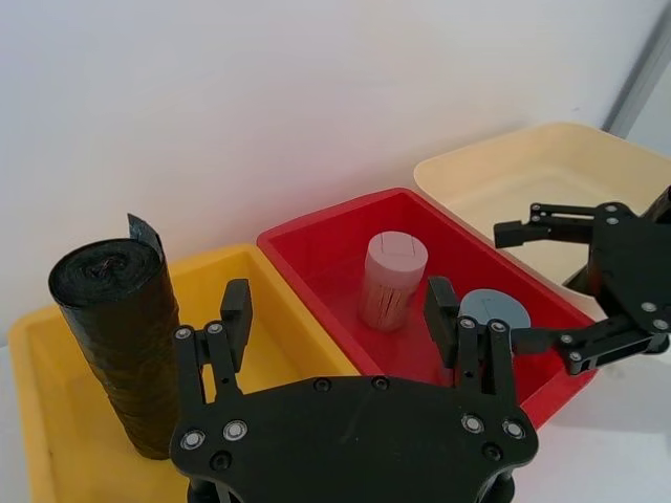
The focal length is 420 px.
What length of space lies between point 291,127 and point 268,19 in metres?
0.097

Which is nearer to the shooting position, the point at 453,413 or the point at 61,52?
the point at 453,413

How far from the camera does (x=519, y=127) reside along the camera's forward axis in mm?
636

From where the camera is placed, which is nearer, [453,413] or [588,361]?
[453,413]

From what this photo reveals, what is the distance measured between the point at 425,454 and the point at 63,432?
0.857 ft

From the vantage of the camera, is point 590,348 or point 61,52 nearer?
point 590,348

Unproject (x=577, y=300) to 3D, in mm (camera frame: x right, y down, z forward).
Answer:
(195, 35, 332)

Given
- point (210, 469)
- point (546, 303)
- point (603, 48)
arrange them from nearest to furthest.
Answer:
point (210, 469)
point (546, 303)
point (603, 48)

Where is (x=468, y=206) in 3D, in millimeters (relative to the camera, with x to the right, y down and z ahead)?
(176, -66, 551)

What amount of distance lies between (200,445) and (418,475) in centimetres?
5.1

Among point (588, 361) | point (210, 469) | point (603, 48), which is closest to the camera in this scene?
point (210, 469)

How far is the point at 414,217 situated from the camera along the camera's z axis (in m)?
0.434

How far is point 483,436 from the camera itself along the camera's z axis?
0.098 m

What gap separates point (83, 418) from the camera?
29.5 cm

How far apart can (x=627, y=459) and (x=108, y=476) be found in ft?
1.216

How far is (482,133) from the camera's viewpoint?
0.589 m

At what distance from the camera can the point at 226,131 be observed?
36.1 centimetres

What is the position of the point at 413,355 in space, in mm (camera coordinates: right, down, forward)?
(68, 87, 363)

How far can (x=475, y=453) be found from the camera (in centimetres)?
9.5

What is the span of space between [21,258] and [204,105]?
0.618 ft

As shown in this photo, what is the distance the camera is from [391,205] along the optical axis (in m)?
0.438

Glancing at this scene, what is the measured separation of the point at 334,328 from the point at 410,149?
0.306m

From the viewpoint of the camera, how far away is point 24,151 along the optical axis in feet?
0.926
